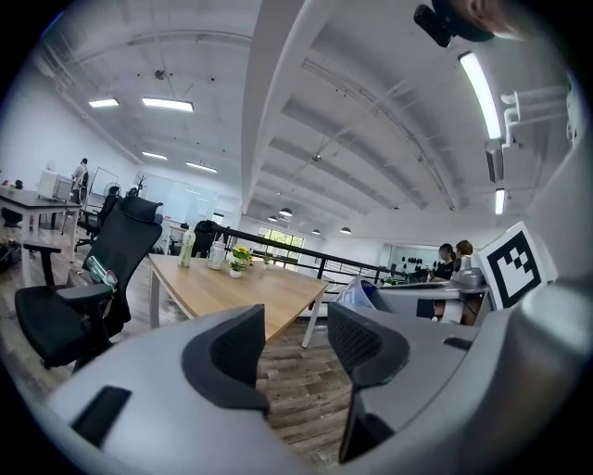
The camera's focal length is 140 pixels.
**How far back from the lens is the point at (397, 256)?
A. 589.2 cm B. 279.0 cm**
A.

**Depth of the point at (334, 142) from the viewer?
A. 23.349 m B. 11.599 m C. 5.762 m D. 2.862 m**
D.

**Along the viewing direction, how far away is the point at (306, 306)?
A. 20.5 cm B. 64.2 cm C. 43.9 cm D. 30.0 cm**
B.

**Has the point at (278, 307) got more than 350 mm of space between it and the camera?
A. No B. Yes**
B.

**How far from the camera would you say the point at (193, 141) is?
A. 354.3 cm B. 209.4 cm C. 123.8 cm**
A.

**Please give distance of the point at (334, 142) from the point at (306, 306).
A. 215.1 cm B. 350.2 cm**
B.

